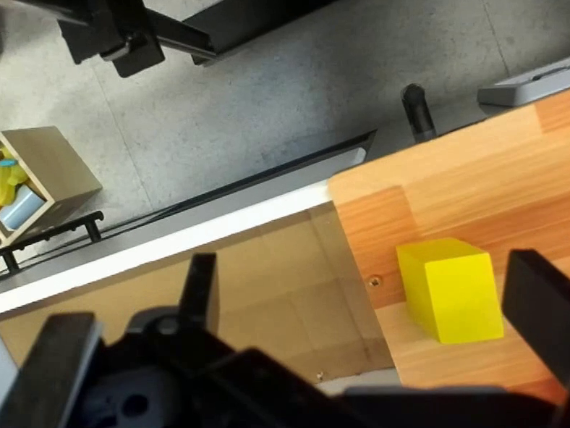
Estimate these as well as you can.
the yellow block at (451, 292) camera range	23.9 centimetres.
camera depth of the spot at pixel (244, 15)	82.3 centimetres.
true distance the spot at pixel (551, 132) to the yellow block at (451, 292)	9.3 centimetres.
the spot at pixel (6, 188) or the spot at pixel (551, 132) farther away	The spot at pixel (6, 188).
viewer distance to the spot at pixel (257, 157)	90.7 centimetres.
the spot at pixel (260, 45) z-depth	86.4 centimetres.
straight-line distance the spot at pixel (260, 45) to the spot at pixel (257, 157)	18.4 centimetres.
